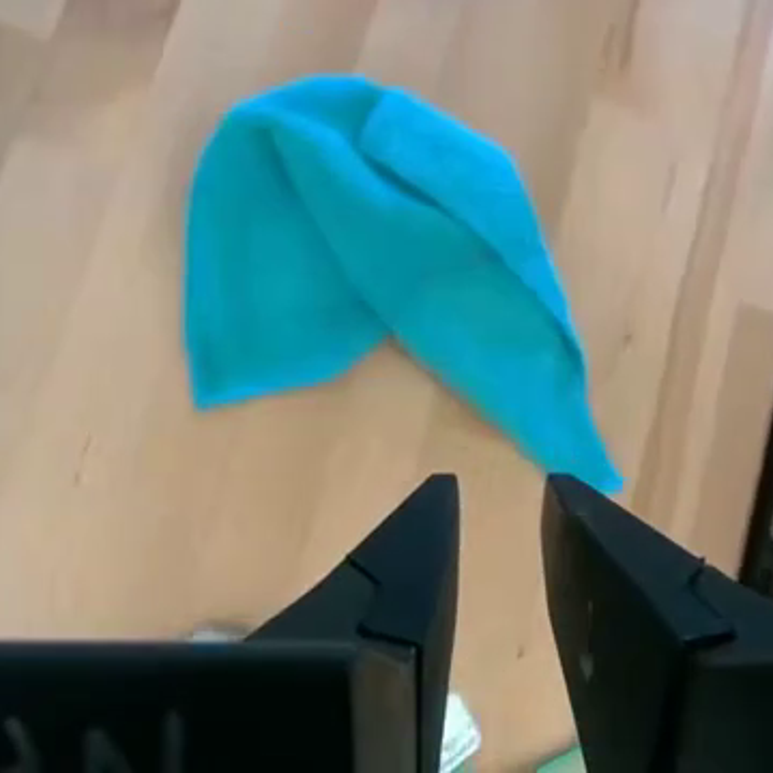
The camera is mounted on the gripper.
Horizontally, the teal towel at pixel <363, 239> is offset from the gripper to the left.
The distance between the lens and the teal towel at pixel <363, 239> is 36cm.
